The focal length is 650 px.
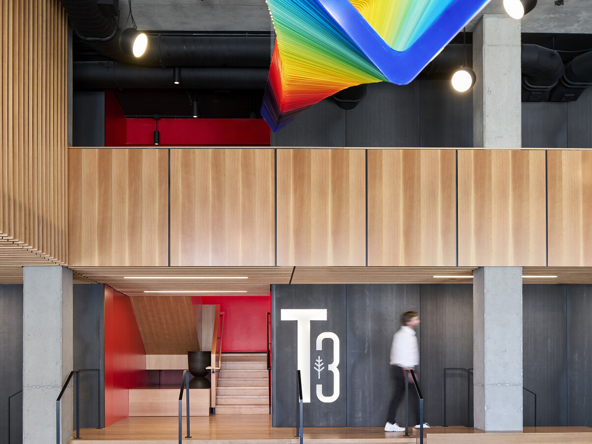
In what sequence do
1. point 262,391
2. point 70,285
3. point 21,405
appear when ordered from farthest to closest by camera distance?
1. point 262,391
2. point 21,405
3. point 70,285

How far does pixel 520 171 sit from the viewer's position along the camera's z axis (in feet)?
27.2

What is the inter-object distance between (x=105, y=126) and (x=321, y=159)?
4013 mm

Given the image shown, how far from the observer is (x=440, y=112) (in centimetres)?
1036

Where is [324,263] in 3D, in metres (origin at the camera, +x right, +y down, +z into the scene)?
(0.35, 0.51, 8.08)

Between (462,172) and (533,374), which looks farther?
(533,374)

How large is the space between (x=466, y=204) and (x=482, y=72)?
180 centimetres

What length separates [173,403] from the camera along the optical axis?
37.9 ft

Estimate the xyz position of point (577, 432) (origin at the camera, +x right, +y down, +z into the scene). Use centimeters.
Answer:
(346, 260, 799)

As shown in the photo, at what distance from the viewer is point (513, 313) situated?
834cm

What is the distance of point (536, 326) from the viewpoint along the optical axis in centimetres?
1050

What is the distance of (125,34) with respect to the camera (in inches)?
273

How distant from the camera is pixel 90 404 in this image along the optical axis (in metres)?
9.71

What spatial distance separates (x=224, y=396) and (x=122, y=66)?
6243 mm

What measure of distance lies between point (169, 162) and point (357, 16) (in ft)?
17.1

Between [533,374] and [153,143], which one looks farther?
[153,143]

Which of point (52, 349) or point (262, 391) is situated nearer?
point (52, 349)

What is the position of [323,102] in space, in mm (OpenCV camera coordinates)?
(426, -1879, 10258)

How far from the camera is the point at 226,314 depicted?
578 inches

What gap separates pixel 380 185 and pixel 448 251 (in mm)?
1195

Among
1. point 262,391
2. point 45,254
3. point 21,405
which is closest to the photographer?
point 45,254

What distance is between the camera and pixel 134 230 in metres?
8.04

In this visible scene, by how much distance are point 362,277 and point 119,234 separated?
3.40 metres
